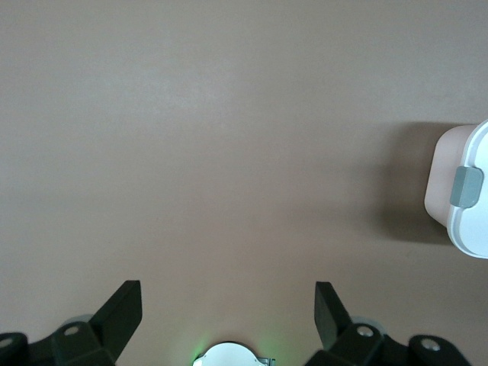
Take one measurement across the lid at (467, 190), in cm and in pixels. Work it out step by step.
Physical size ≈ 18.8 cm
Edges: (467, 139), (467, 254)
Size in pixels = 254 − 139 = 115 px
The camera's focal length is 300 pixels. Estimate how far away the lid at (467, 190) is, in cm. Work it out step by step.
Depth = focal length × physical size / size in pixels = 300 × 18.8 / 115 = 49.0 cm
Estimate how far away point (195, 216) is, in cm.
65.9
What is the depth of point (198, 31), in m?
0.581
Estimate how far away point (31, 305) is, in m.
0.732
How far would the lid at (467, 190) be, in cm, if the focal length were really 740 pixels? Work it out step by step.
Depth = focal length × physical size / size in pixels = 740 × 18.8 / 115 = 121.0 cm
